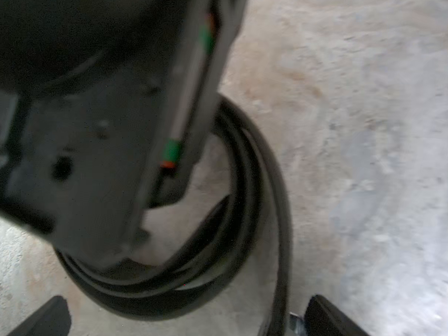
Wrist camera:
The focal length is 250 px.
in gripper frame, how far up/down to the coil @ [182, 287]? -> down: 2.5 cm
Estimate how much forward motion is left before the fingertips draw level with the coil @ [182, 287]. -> approximately 2.6 cm
